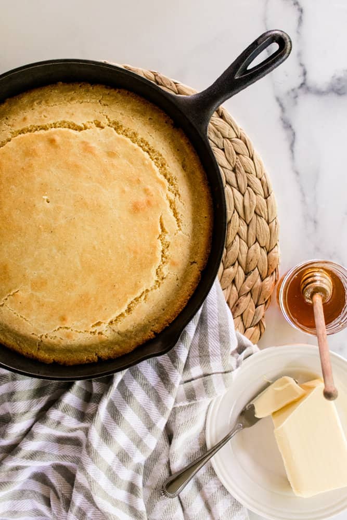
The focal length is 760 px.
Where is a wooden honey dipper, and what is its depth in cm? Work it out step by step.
Pixel: (318, 297)
Edges: (313, 267), (330, 400)
Size in the image = √((330 − 313)² + (400 − 267)²) = 134 px
Physical size ≈ 11.6 cm
Distance from the camera = focal length × physical size / size in the image = 760 × 11.6 / 134 = 65.8 cm
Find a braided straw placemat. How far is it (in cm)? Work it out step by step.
Pixel: (243, 219)
Edges: (193, 90), (262, 333)
Size in the image = √((262 − 193)² + (333 − 90)²) = 253 px
Physical size ≈ 21.5 cm
Distance from the camera = focal length × physical size / size in the image = 760 × 21.5 / 253 = 64.6 cm
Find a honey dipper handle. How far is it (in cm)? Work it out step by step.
Pixel: (323, 348)
Edges: (316, 293), (331, 400)
Size in the image = √((331 − 316)² + (400 − 293)²) = 108 px
Physical size ≈ 8.8 cm
Distance from the camera = focal length × physical size / size in the image = 760 × 8.8 / 108 = 61.9 cm
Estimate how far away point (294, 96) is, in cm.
68.2
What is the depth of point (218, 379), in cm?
64.1
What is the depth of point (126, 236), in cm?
55.2
